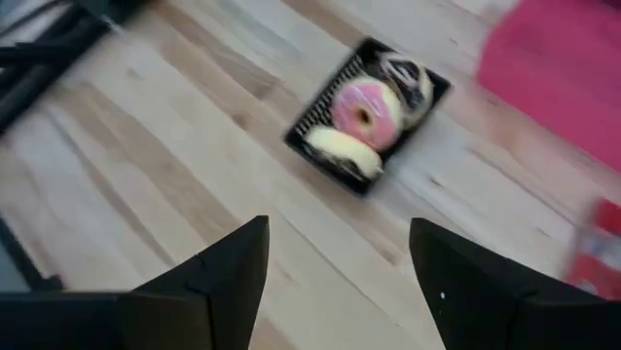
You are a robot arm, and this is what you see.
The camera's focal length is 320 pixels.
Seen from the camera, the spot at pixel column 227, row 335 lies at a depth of 6.9 cm.
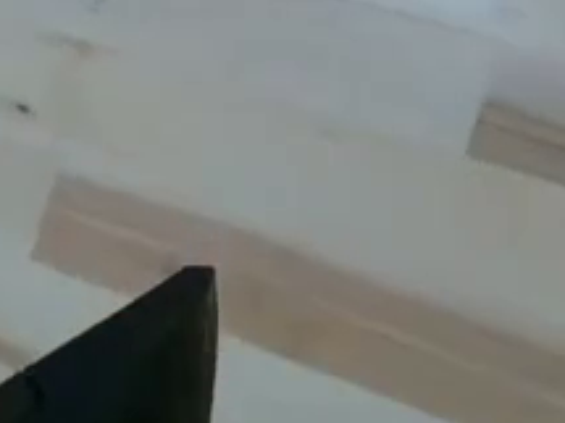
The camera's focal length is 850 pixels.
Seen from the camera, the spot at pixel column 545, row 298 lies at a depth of 29.8 cm.
